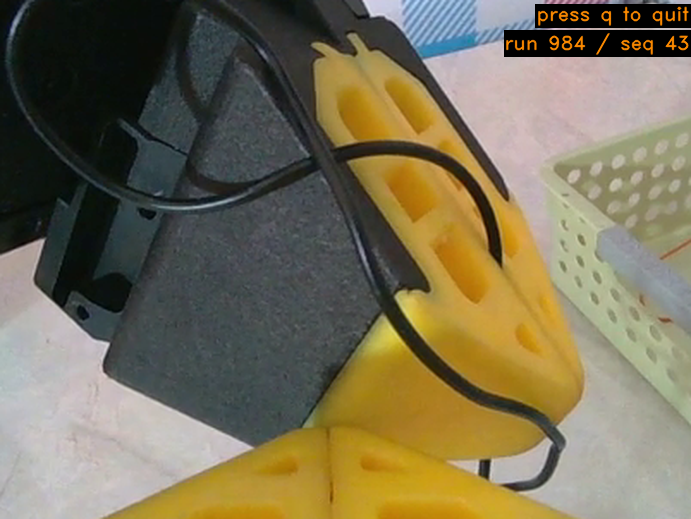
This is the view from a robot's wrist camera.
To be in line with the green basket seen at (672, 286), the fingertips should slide 14.5cm right.
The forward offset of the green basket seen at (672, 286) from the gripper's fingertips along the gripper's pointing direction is 17.2cm.
